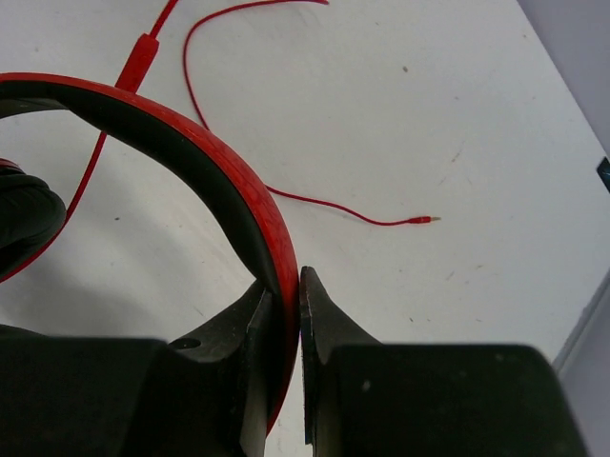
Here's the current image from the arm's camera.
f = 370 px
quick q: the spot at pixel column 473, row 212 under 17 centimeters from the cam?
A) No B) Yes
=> A) No
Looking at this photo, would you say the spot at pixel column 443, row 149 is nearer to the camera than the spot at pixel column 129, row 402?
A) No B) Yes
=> A) No
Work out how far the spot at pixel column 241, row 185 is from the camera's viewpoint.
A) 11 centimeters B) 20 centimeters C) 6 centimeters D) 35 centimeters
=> A) 11 centimeters
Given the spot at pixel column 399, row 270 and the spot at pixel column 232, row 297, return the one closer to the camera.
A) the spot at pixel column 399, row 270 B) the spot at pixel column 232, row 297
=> B) the spot at pixel column 232, row 297
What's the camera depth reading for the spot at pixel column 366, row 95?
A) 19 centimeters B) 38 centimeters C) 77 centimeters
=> B) 38 centimeters
